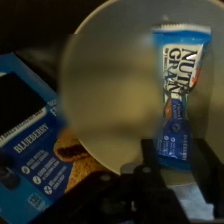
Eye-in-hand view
The surface at (12,186): less than 13 centimetres from camera? True or false? Answer: False
Give me the range from the camera to the bar at (181,72). Answer: 22.7 centimetres
Give the depth of the surface at (93,107) relative to the camera. Answer: 26.5 centimetres
What's the distance to the surface at (113,119) from the camera position? Answer: 27.6 centimetres
From where this photo was taken, how far away is the surface at (78,28)? Answer: 22.6 centimetres
Depth reading at the surface at (78,48)? Answer: 23.6 centimetres
